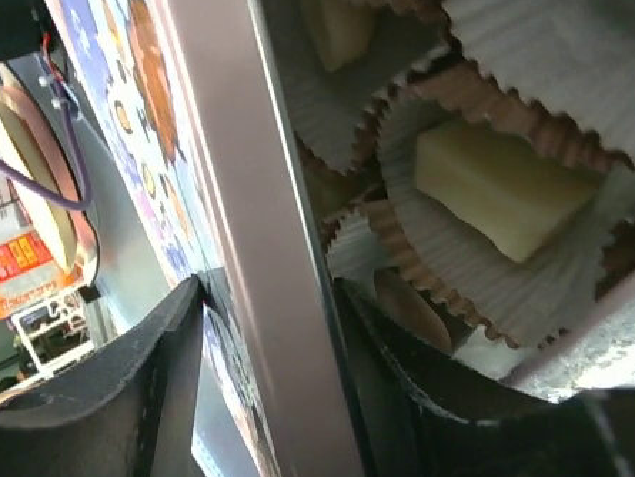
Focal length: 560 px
What depth does the camera see the spot at column 344, row 296 at, in inches?
=> 5.1
distance camera the spot at column 16, row 14
(Unit: inches)
=> 14.7
Can you tell how far the spot at column 286, row 303 is from the camera, in inches?
=> 3.5
Depth to the spot at column 106, row 397, please. (Unit: inches)
=> 2.9
For this image, determine the depth of the spot at column 367, row 442. (Unit: inches)
=> 3.9
camera to the spot at column 64, row 476 distance pls
(Unit: inches)
=> 2.0
Now find how far the spot at column 16, row 14 is from the spot at column 106, row 397. (Unit: inches)
=> 15.6
